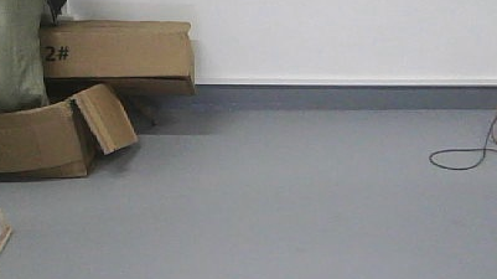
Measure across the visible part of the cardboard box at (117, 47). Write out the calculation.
Actual size ≈ 26.1 cm
Edge pixels: (117, 21), (117, 91)
Size in the image = 91 - 21 = 70 px
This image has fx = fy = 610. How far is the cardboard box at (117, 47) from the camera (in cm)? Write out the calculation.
Distance = focal length * actual size / size in the image = 610 * 26.1 / 70 = 227.4 cm
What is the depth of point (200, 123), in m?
2.379
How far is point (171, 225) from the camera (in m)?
1.786
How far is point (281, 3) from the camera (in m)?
2.275
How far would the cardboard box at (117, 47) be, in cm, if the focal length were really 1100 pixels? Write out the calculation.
Distance = focal length * actual size / size in the image = 1100 * 26.1 / 70 = 410.1 cm
